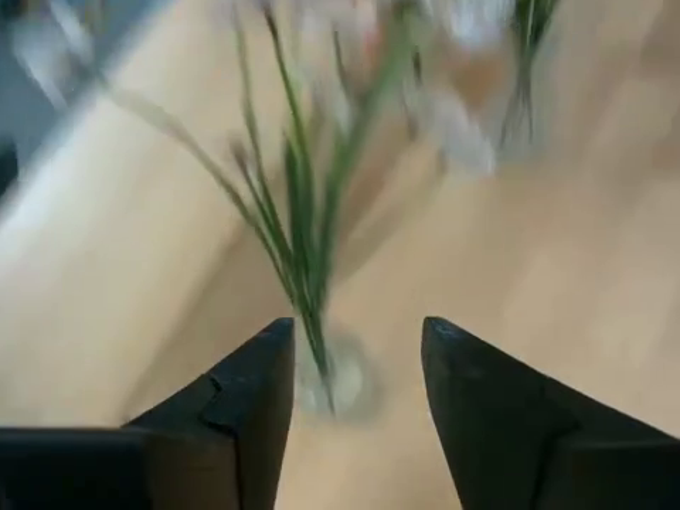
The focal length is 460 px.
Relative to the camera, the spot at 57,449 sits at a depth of 1.3 in.
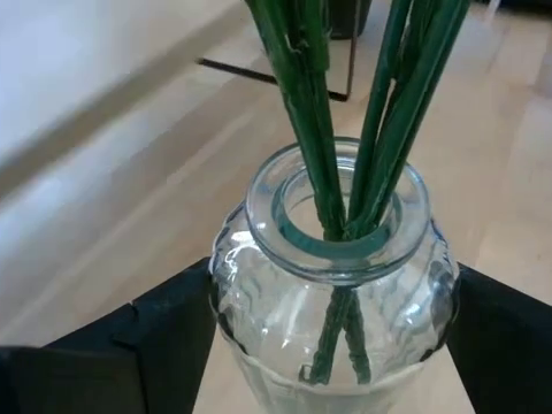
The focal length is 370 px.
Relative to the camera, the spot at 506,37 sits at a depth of 17.8 in.
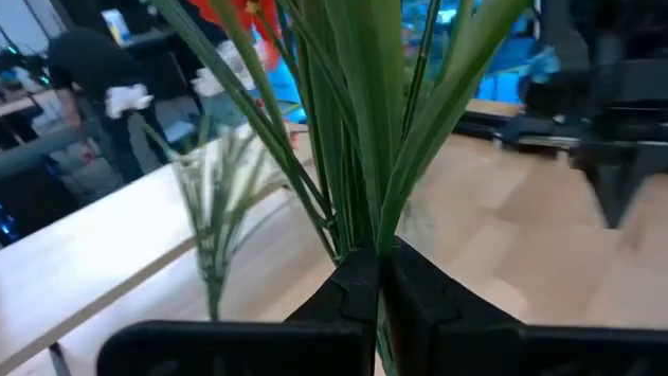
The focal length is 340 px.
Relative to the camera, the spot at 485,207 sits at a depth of 19.6 in.
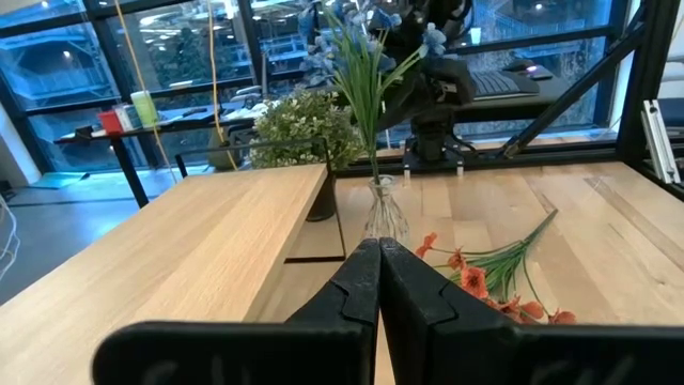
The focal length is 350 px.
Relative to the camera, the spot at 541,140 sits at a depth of 29.3 in.
